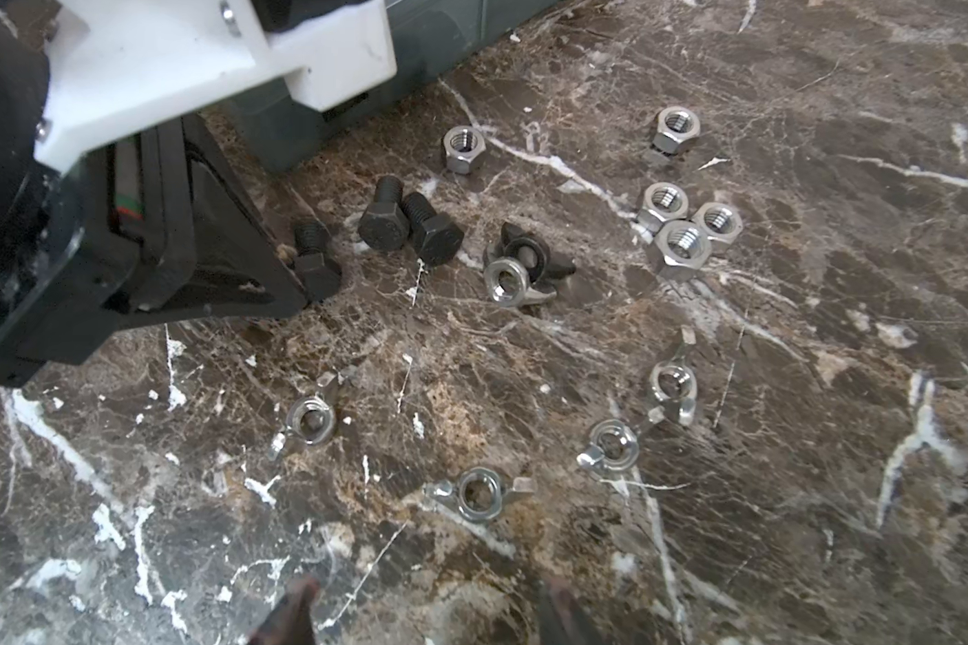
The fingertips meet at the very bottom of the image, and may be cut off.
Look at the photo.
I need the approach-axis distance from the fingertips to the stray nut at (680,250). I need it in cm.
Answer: 15.6 cm
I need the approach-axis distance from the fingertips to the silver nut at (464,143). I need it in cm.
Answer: 20.6 cm
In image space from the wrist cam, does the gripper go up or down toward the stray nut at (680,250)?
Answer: up
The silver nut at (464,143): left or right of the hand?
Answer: right
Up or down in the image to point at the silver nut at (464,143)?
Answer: up
